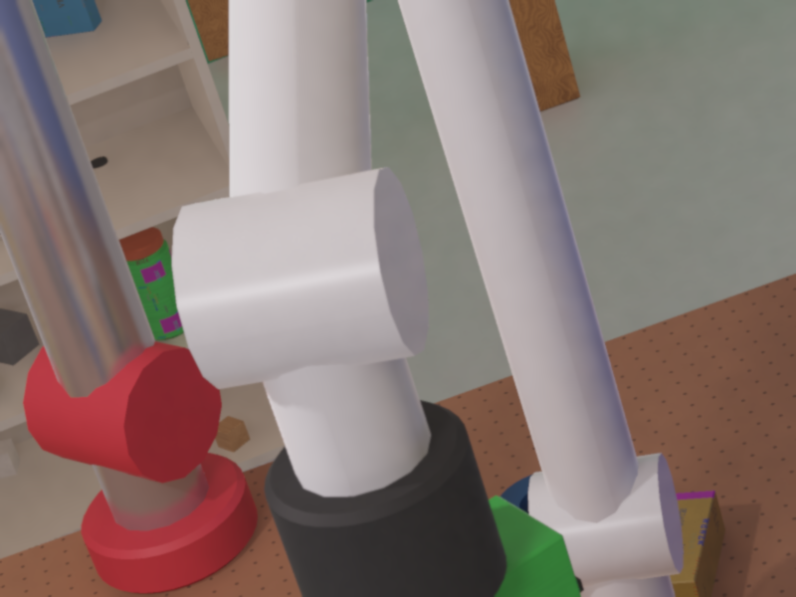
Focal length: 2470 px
Pixel 403,364 lies at roughly 31.6 in from the camera.
Relative to the camera, pixel 168,28 sits at a depth of 123.9 in.
The actual distance between pixel 570,400 and pixel 132,580 is close to 17.6 in.
Relative to the camera, pixel 570,400 sits at a depth of 46.6 in.
Pixel 374,81 lies at roughly 169.3 in from the camera.
Along the camera's viewing axis, pixel 451,502 is 31.7 in out.
Comparing how far pixel 311,588 and pixel 132,580 are from the camera, the nearer is pixel 311,588.
